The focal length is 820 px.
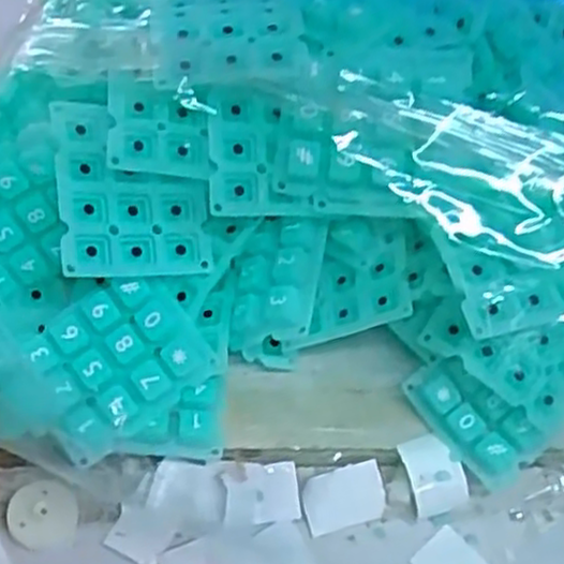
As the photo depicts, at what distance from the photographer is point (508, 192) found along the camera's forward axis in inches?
10.49

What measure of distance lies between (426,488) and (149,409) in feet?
0.332

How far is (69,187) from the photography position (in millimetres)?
266

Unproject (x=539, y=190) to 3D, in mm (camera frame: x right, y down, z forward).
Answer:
(82, -29, 265)

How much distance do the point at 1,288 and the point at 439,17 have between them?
190 mm

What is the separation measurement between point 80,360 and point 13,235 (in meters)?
0.052

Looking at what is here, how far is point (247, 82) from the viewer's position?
27.0 cm

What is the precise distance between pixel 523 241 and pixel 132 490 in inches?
6.23

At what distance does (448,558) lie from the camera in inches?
11.09

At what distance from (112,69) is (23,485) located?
0.146m

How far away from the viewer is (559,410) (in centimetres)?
28.8

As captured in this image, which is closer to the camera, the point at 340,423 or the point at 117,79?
the point at 117,79

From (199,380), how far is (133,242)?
5.2cm

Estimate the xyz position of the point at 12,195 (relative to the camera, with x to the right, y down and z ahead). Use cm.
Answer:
(-9.2, -2.9, 27.6)

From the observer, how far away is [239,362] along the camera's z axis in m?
0.306

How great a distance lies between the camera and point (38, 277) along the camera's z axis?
292mm

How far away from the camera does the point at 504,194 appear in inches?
10.51

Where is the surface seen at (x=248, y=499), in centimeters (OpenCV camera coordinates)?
(-1.2, 7.6, 28.4)

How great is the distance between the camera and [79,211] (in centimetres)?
26.9

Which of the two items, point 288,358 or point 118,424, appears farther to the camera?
point 288,358
